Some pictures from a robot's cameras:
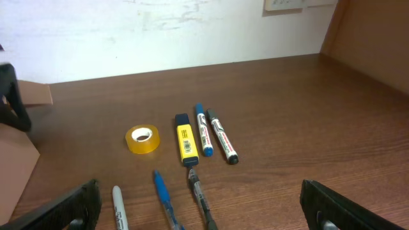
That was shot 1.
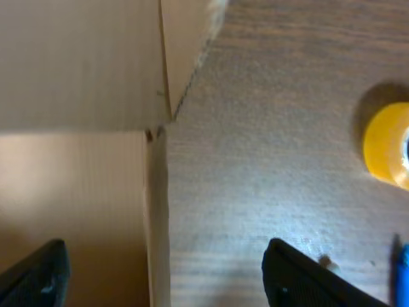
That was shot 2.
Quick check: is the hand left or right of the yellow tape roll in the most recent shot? Left.
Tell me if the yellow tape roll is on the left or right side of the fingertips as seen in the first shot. Left.
